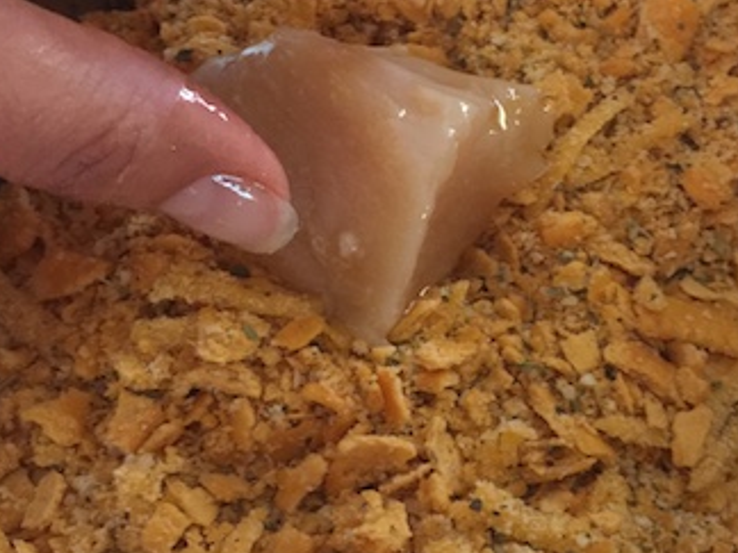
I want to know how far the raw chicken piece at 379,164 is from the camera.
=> The raw chicken piece at 379,164 sits about 8.9 in away.
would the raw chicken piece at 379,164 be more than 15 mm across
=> Yep.
